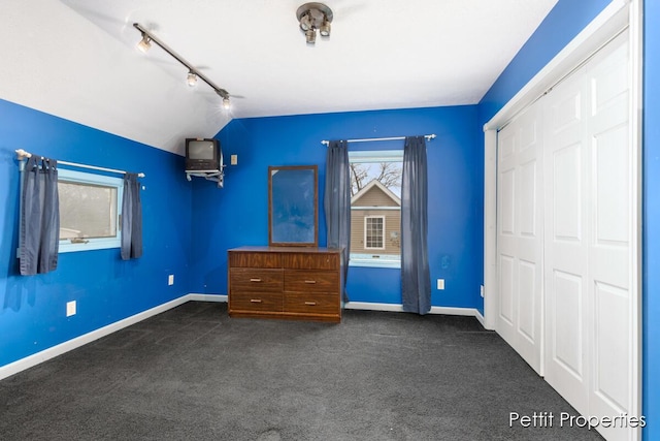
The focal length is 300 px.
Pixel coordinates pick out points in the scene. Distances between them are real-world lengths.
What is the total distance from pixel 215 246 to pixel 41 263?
6.60 ft

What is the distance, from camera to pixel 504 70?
9.05 ft

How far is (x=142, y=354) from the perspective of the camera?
259cm

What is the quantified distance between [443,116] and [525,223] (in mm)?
1802

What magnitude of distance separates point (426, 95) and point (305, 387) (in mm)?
3153

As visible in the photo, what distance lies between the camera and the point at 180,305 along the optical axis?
4.11m

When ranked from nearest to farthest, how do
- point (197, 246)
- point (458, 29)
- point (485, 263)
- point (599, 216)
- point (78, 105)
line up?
point (599, 216)
point (458, 29)
point (78, 105)
point (485, 263)
point (197, 246)

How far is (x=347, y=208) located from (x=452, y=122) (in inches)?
65.5

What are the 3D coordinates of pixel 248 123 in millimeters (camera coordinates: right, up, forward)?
(-1138, 1346, 4195)

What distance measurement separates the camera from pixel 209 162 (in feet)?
12.6

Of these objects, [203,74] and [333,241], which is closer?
[203,74]

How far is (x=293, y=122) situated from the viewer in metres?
4.08

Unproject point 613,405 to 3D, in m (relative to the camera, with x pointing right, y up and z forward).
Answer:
(1.43, -0.93, 1.53)

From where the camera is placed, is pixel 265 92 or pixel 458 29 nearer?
pixel 458 29

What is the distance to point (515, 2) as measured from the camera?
6.30ft

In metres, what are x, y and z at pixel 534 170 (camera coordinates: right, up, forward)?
(1.60, 0.39, 2.36)

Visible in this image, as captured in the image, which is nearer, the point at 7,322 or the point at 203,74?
the point at 7,322

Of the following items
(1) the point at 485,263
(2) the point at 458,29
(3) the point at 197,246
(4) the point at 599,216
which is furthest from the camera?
(3) the point at 197,246

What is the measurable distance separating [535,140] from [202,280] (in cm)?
421

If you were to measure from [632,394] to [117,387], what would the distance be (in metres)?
2.90

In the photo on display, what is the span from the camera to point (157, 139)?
365cm

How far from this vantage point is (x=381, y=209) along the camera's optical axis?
13.0ft

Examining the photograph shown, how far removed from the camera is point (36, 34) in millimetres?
1987
